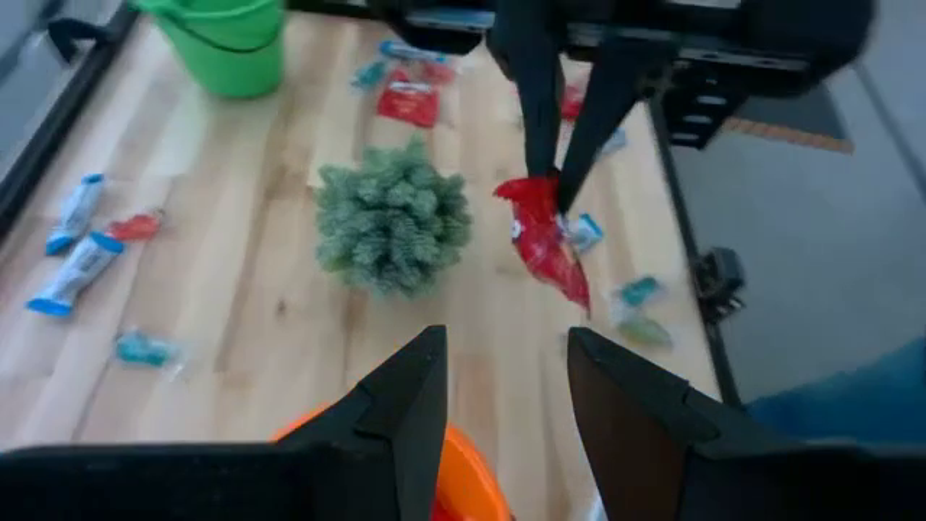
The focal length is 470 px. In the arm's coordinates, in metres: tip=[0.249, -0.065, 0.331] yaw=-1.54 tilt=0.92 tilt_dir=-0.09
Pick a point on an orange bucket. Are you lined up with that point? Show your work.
Orange bucket: at (470, 498)
Going straight down, the gripper lands at: (421, 498)
Offset right in the image ≈ 0.027 m
Offset up in the image ≈ -0.010 m
Image right, in the arm's axes = (cos(yaw), sin(yaw)) = (cos(-1.54), sin(-1.54)) = (0.031, -1.000)
Image up, in the arm's axes = (-sin(yaw), cos(yaw)) = (1.000, 0.031)
Move = offset right × image right + offset up × image up = 0.027 × (0.031, -1.000) + (-0.010) × (1.000, 0.031) = (-0.009, -0.027) m
Goal = tip + move = (0.249, -0.065) + (-0.009, -0.027) = (0.240, -0.092) m
Length of the move = √((-0.009)² + (-0.027)²) = 0.028 m
Lined up (within 0.02 m)? 0.028 ≥ 0.02, so no
